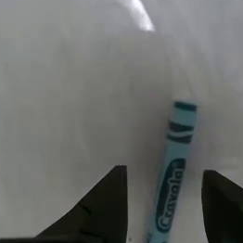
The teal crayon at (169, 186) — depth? Roughly 4.4 inches from the viewpoint.
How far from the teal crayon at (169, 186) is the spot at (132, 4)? That's roughly 2.7 inches.
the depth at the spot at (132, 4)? The spot at (132, 4) sits about 4.4 inches away.
